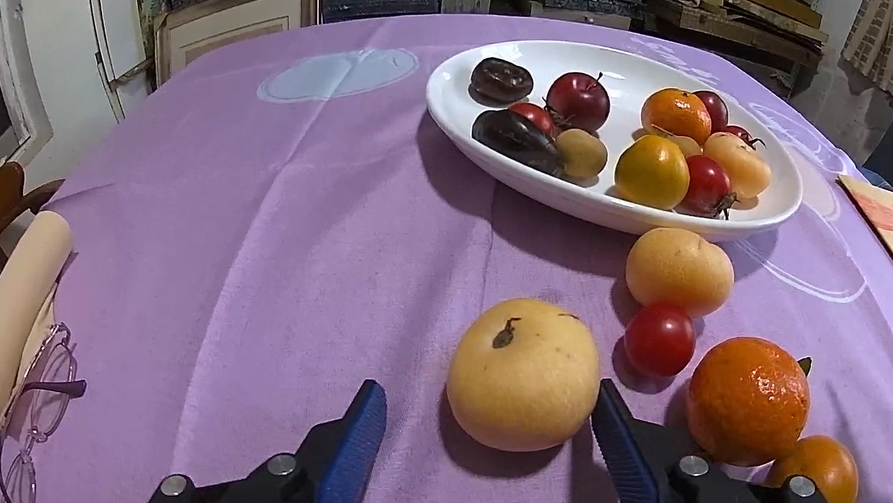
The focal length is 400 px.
If a function returns true when its first argument is farther from the camera, does `check(the dark elongated fruit near (504, 131), the orange near (747, 388))` return true? Answer: Yes
To fix the centring error on the orange near (747, 388), should the camera be rotated left or right? Answer: Right
To push the dark elongated fruit near (504, 131) toward the orange near (747, 388), should I put my hand on the left or right side of the dark elongated fruit near (504, 131), as seen from the camera? Answer: Left
If I add a logo on one half, which half makes it overlap the part of the white plate near (633, 78), right or left? Answer: Right
